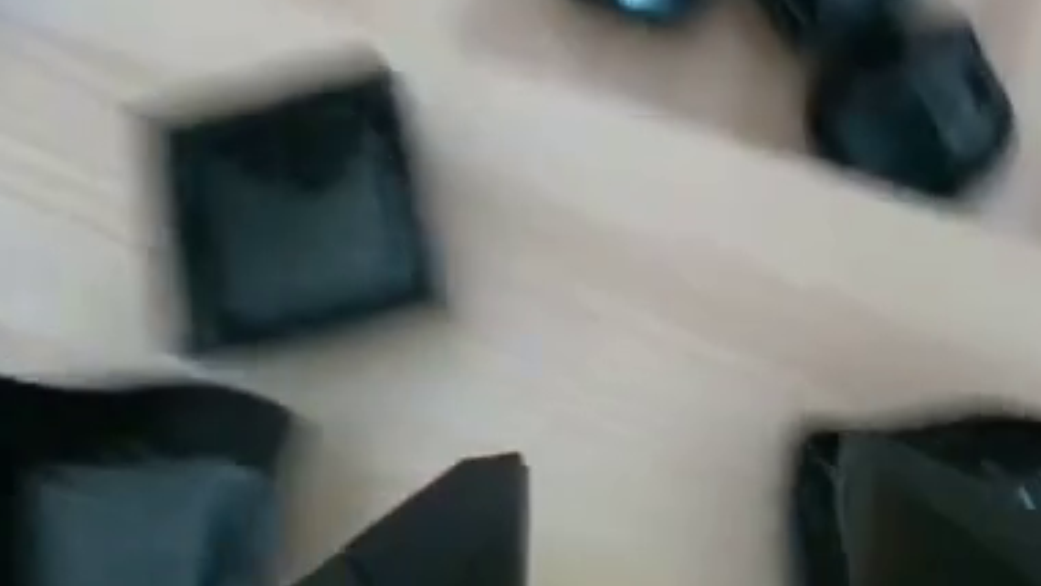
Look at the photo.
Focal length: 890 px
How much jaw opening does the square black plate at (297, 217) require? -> Around 5.8 cm.
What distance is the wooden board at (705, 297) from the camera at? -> Around 23.9 cm.
